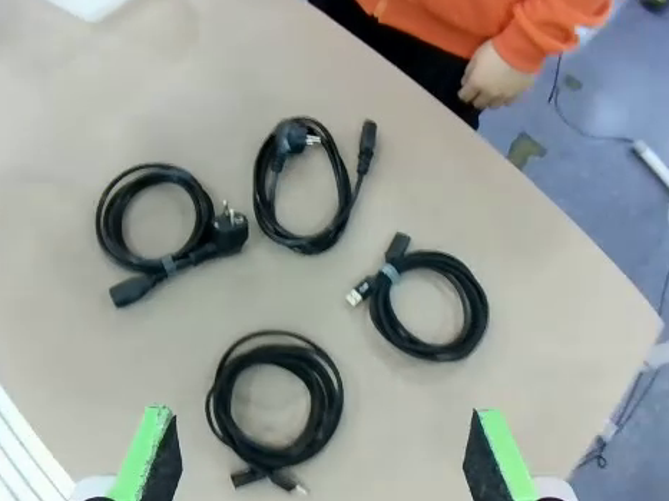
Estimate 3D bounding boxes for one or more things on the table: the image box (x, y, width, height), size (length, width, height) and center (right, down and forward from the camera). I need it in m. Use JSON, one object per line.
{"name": "coiled black cable", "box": [205, 331, 139, 163], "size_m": [0.153, 0.122, 0.032], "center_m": [-0.057, 0.148, 0.463]}
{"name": "coiled black cable", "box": [95, 163, 154, 145], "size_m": [0.151, 0.147, 0.041], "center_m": [-0.180, -0.039, 0.514]}
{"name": "coiled black cable", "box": [347, 233, 141, 129], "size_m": [0.132, 0.113, 0.023], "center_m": [0.093, 0.053, 0.521]}
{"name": "coiled black cable", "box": [254, 117, 123, 138], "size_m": [0.174, 0.117, 0.034], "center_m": [-0.027, -0.085, 0.552]}

